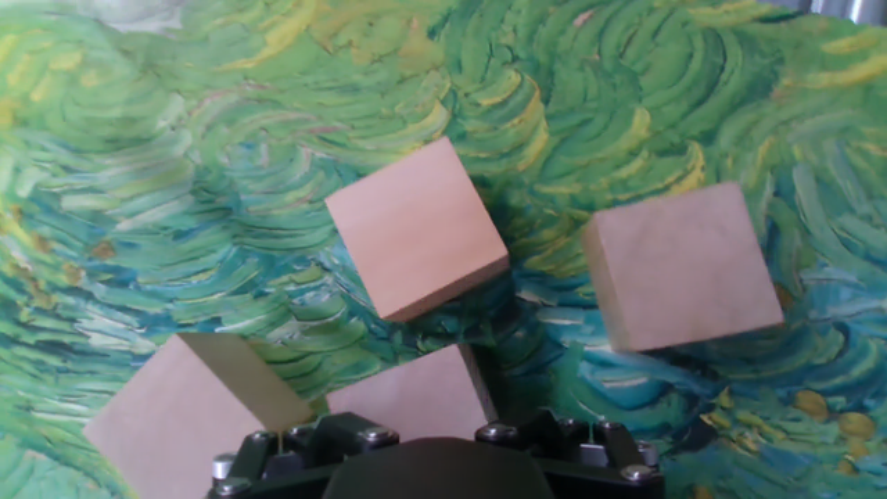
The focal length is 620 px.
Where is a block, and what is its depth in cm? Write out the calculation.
Location: (413, 223)
Opposite edges: (355, 265), (481, 201)
Apparent span = √((481 − 355)² + (265 − 201)²) = 141 px
True span ≈ 5.9 cm
Depth = focal length × true span ÷ apparent span = 620 × 5.9 ÷ 141 = 25.9 cm
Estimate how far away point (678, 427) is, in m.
0.292
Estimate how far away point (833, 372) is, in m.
0.289
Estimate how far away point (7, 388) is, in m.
0.329
